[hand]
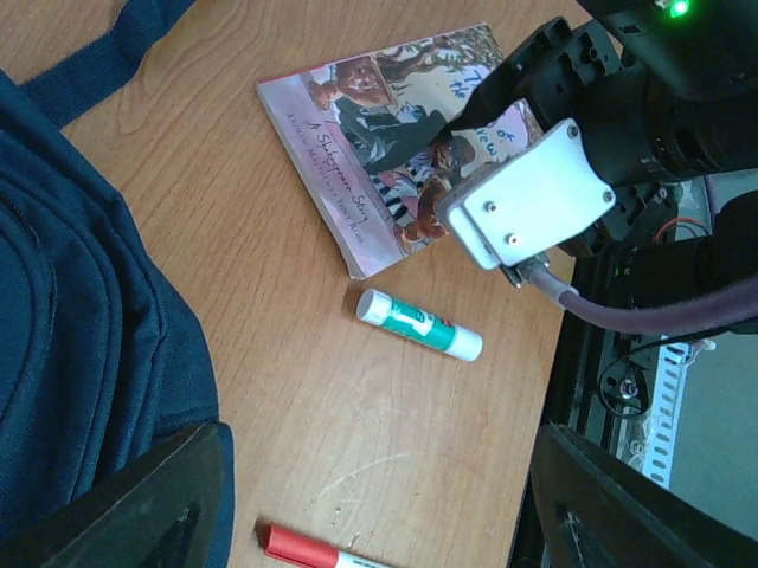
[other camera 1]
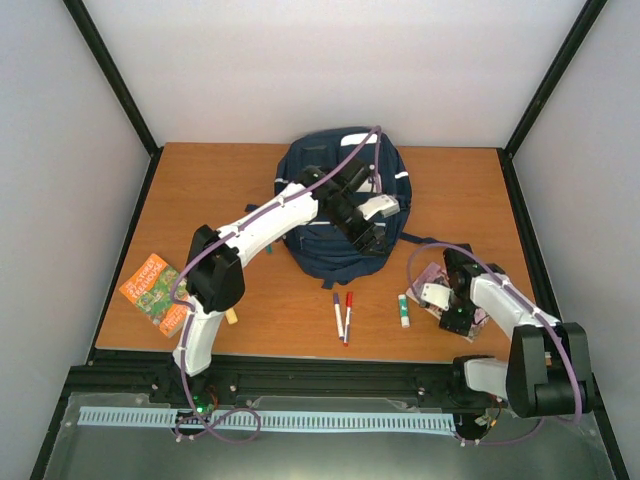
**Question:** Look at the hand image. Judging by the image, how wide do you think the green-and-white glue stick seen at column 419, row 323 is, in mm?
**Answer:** About 18 millimeters

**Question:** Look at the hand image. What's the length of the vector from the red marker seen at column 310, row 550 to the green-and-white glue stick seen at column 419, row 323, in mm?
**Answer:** About 135 millimeters

